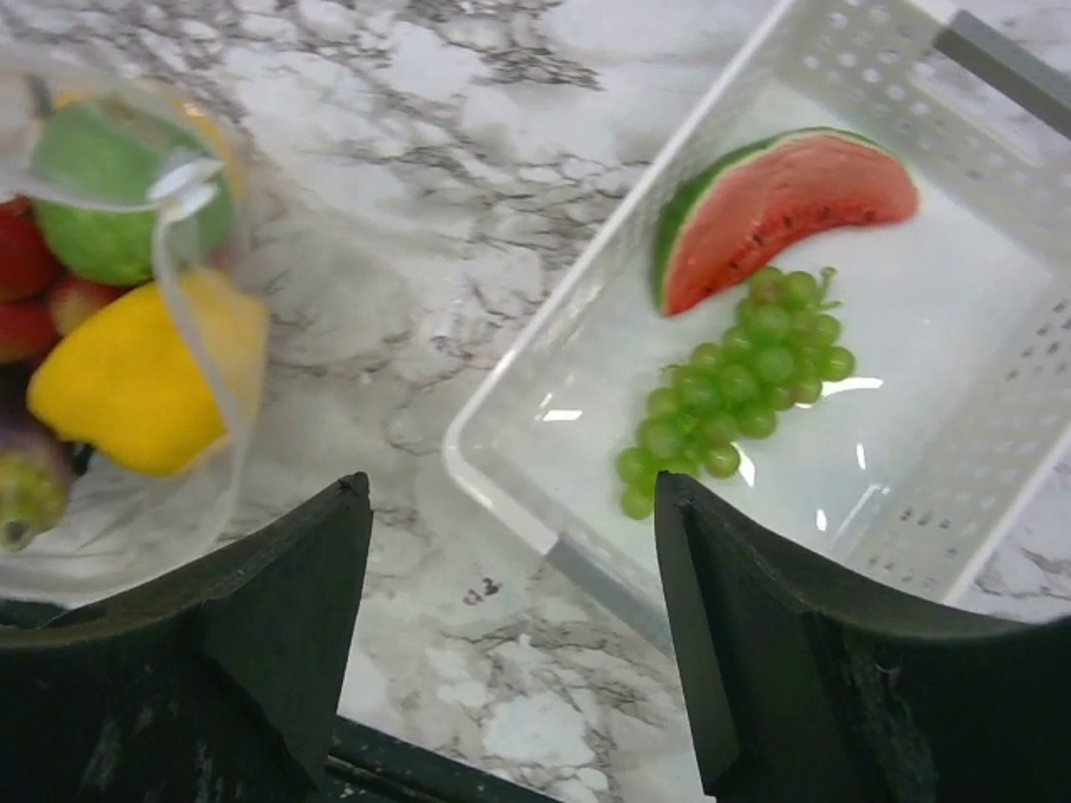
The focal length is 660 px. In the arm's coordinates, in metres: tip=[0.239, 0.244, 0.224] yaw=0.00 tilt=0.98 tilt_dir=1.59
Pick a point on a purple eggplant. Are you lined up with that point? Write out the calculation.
Purple eggplant: pixel (35, 460)
Where the gripper would land if lowered vertically: (546, 486)
Offset right in the image ≈ -0.181 m
Offset up in the image ≈ 0.013 m
Image right, in the arm's axes = (cos(yaw), sin(yaw)) = (cos(0.00), sin(0.00)) = (1.000, 0.000)
Image up, in the arm's axes = (-sin(yaw), cos(yaw)) = (0.000, 1.000)
Move = offset right × image right + offset up × image up = -0.181 × (1.000, 0.000) + 0.013 × (0.000, 1.000) = (-0.181, 0.013) m
New position = tip + move = (0.239, 0.244) + (-0.181, 0.013) = (0.058, 0.257) m
Length of the move = √((-0.181)² + 0.013²) = 0.181 m
Lined up (within 0.02 m)? 0.181 ≥ 0.02, so no
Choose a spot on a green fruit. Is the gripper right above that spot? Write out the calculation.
Green fruit: pixel (102, 151)
Where the gripper would land if lowered vertically: (546, 486)
Offset right in the image ≈ -0.156 m
Offset up in the image ≈ 0.126 m
Image right, in the arm's axes = (cos(yaw), sin(yaw)) = (cos(0.00), sin(0.00)) = (1.000, 0.000)
Image up, in the arm's axes = (-sin(yaw), cos(yaw)) = (0.000, 1.000)
Move = offset right × image right + offset up × image up = -0.156 × (1.000, 0.000) + 0.126 × (0.000, 1.000) = (-0.156, 0.126) m
New position = tip + move = (0.239, 0.244) + (-0.156, 0.126) = (0.083, 0.370) m
Length of the move = √((-0.156)² + 0.126²) = 0.201 m
Lined up (within 0.02 m)? 0.201 ≥ 0.02, so no
